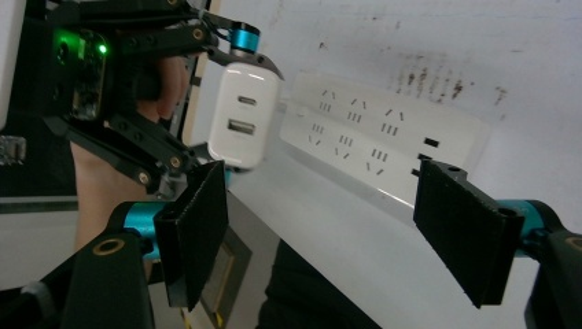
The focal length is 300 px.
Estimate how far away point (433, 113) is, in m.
0.246
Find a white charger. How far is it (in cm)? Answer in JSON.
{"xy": [247, 99], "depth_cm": 15.8}
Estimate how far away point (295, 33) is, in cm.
41.3
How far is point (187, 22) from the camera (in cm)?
18.2
